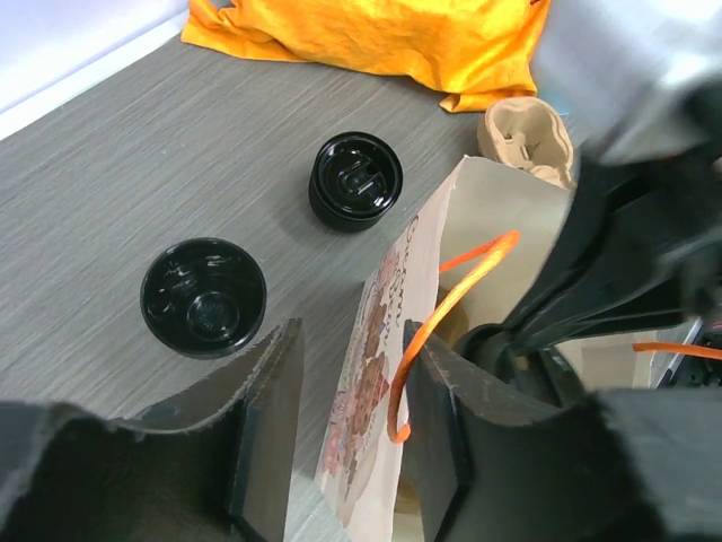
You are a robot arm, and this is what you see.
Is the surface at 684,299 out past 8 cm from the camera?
yes
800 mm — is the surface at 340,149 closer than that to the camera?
yes
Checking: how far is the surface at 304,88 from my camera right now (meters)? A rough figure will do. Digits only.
0.53
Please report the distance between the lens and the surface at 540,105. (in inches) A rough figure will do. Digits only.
21
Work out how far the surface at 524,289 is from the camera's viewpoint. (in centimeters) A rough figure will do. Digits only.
36
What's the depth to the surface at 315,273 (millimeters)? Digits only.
476
